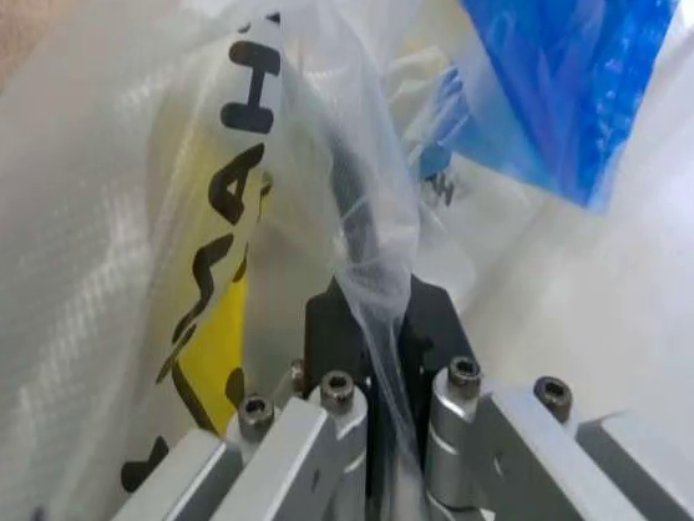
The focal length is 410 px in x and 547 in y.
Q1. What depth would a depth sensor at the camera report for the point at 665,200?
A1. The distance from the camera to the point at 665,200 is 31.7 cm.

Q2. Say whether the point at 608,304 sits closer to the lens than the point at 23,26 does. Reply YES or NO.
A2. YES

Q3. Please report the distance between the lens and the point at 485,339.
A3. Seen from the camera, the point at 485,339 lies at a depth of 43.6 cm.

Q4. Which is the closer of the two, the point at 639,192 or the point at 502,352?
A4. Of the two, the point at 639,192 and the point at 502,352, the one nearest the camera is the point at 639,192.

Q5. What's the depth to the point at 434,227?
A5. The distance from the camera to the point at 434,227 comes out to 40.6 cm.

